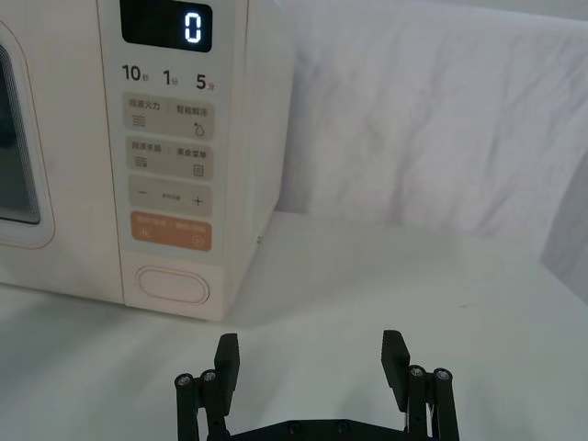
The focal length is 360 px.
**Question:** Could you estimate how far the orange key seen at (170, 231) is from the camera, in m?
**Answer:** 0.253 metres

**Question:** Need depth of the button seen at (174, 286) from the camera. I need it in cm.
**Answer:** 27.3 centimetres

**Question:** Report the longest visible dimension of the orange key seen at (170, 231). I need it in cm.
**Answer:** 5.8 centimetres

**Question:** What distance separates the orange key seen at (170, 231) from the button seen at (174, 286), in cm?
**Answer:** 4.6 centimetres

